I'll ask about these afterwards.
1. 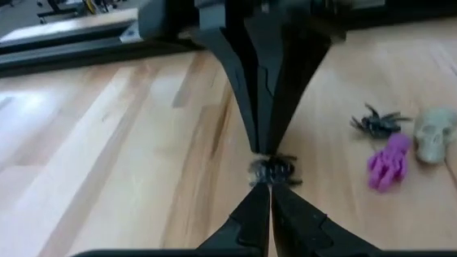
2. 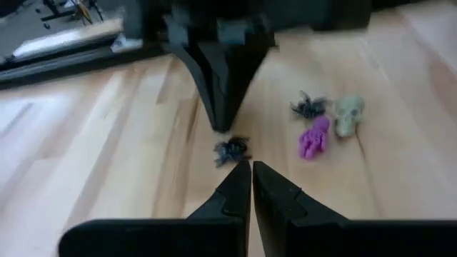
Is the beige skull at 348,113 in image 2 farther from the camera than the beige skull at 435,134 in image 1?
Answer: Yes.
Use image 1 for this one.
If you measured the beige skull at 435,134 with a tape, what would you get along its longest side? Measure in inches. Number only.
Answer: 1.2
